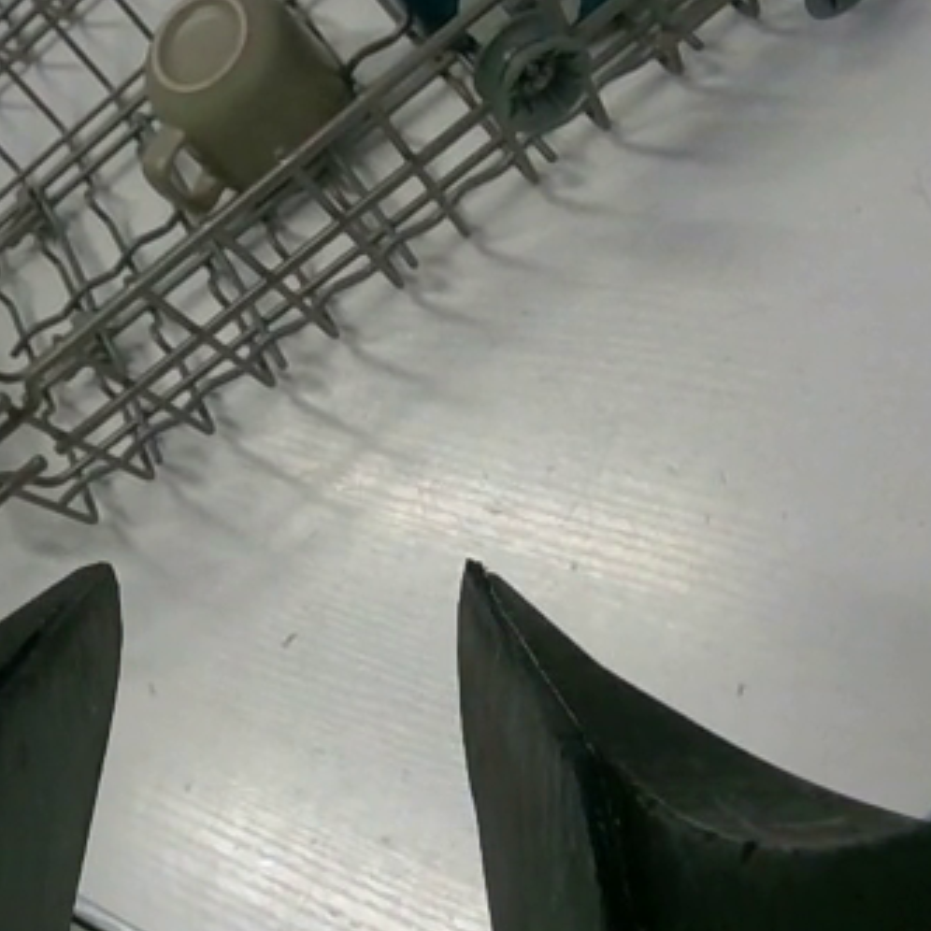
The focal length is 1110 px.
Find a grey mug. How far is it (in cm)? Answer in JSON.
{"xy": [239, 82], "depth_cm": 38.2}
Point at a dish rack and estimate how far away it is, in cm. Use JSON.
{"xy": [9, 315], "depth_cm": 49.2}
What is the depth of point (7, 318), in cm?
49.2
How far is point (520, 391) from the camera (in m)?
0.363
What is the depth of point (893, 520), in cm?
29.9
